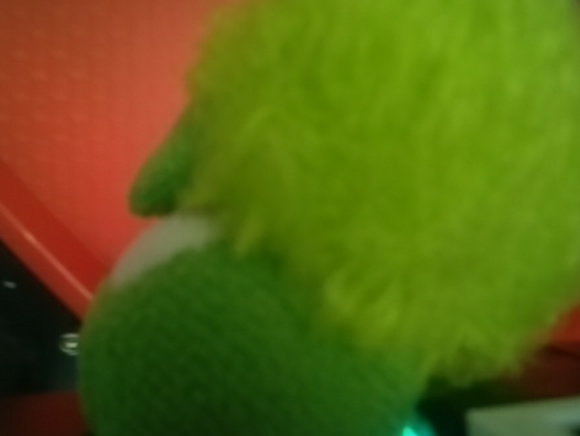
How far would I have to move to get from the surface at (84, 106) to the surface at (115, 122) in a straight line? Looks like 0.6 inches.
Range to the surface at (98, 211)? The surface at (98, 211) sits about 7.1 inches away.
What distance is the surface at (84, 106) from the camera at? It's 7.0 inches away.
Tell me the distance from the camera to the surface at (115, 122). 7.1 inches, roughly.
